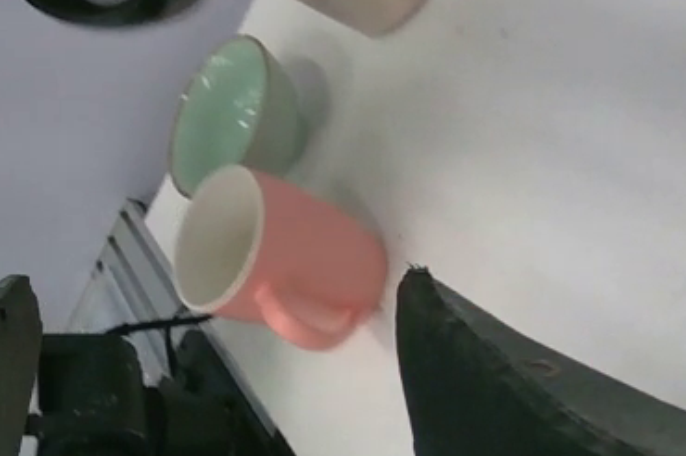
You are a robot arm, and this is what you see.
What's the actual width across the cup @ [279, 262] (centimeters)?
7.3cm
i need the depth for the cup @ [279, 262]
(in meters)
0.401m
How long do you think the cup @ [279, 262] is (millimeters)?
118mm
